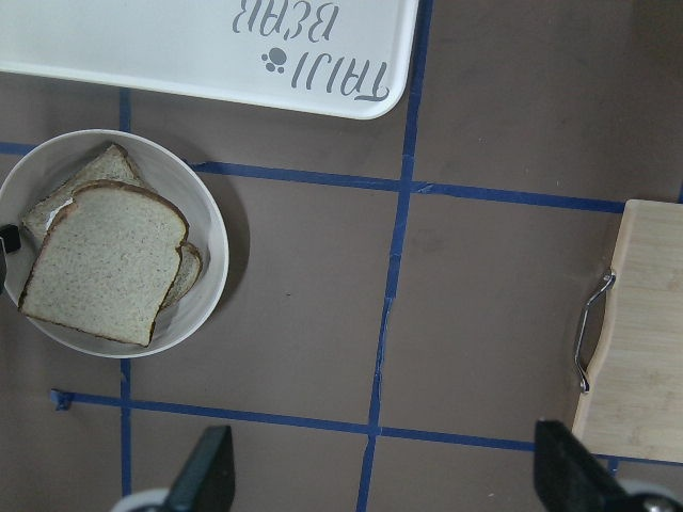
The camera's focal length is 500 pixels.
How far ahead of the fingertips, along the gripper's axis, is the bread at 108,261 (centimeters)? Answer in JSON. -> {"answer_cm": 24.4}
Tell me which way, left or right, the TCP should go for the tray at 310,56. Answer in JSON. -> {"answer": "left"}
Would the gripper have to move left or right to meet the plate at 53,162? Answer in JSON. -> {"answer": "left"}
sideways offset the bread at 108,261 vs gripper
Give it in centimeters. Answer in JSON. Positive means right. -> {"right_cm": -20.3}
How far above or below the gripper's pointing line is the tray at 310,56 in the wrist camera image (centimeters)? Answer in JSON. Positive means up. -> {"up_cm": 19.2}
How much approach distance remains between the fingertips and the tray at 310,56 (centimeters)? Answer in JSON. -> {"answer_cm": 26.6}
